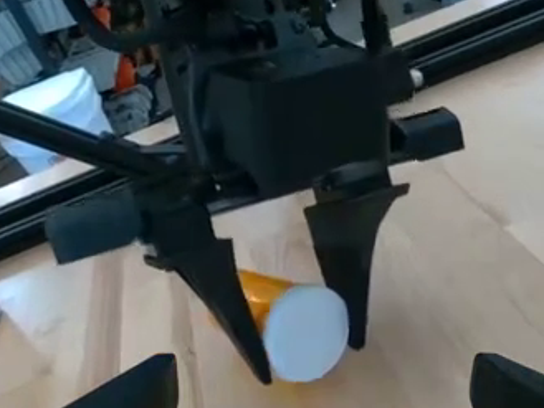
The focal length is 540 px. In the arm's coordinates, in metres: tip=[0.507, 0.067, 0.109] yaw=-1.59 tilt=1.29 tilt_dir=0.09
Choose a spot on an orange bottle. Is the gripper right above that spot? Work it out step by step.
Orange bottle: at (285, 317)
Where the gripper would land: below the picture
Error right in the picture ≈ -0.031 m
Error up in the picture ≈ 0.101 m
Picture right, in the arm's axes = (cos(yaw), sin(yaw)) = (cos(-1.59), sin(-1.59)) = (-0.019, -1.000)
Picture up, in the arm's axes = (-sin(yaw), cos(yaw)) = (1.000, -0.019)
Move = error right * picture right + error up * picture up = -0.031 * (-0.019, -1.000) + 0.101 * (1.000, -0.019) = (0.102, 0.029) m
New position = tip + move = (0.507, 0.067) + (0.102, 0.029) = (0.609, 0.096) m
Length of the move = sqrt(0.102^2 + 0.029^2) = 0.106 m
Lined up (within 0.02 m)? 0.106 >= 0.02, so no
